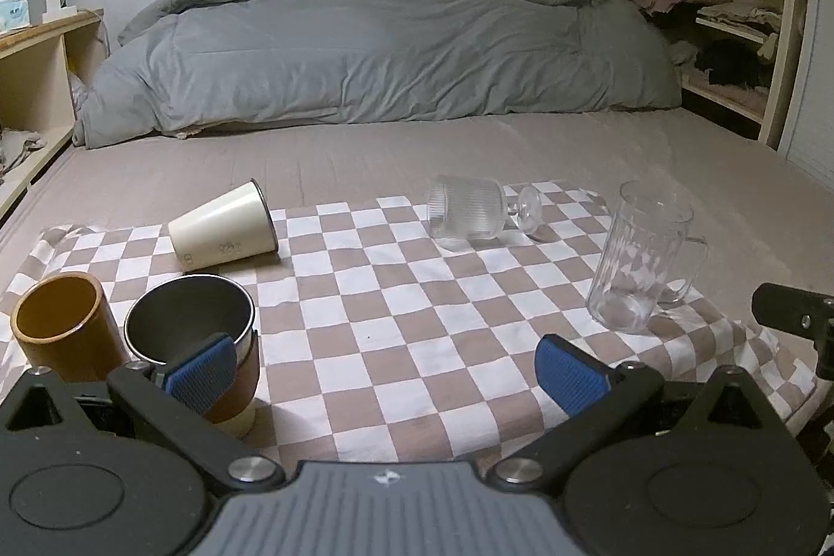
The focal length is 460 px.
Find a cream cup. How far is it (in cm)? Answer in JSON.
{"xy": [223, 229], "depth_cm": 44.4}
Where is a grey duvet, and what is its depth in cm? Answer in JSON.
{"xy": [374, 55], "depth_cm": 111.7}
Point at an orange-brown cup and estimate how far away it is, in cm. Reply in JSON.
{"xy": [62, 320], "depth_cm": 25.7}
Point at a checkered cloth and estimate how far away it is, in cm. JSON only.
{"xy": [386, 323], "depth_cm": 41.1}
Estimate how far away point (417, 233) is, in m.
0.540
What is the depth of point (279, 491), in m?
0.055
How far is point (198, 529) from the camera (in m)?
0.046
